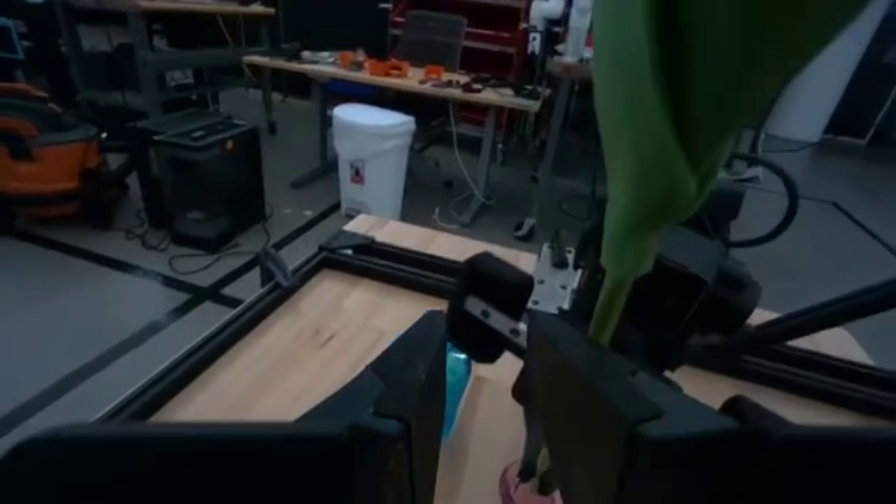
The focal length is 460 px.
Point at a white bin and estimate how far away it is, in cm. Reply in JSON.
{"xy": [371, 128], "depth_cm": 232.7}
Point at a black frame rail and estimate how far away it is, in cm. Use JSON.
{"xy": [854, 385], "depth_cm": 50.6}
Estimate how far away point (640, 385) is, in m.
0.070
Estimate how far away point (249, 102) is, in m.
4.178
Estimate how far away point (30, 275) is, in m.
1.872
